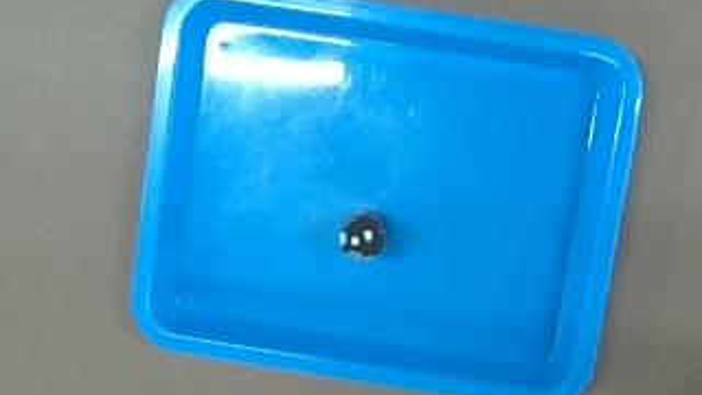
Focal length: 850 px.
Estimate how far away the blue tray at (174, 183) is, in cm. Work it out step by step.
Actual size ≈ 33.4 cm
Opposite edges: (147, 157), (617, 231)
Size in the image = sqrt((617 - 147)^2 + (231 - 157)^2) = 476 px
Depth = focal length * actual size / size in the image = 850 * 33.4 / 476 = 59.6 cm
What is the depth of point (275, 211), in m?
0.626
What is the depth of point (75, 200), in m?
0.628
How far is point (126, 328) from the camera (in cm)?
63.7
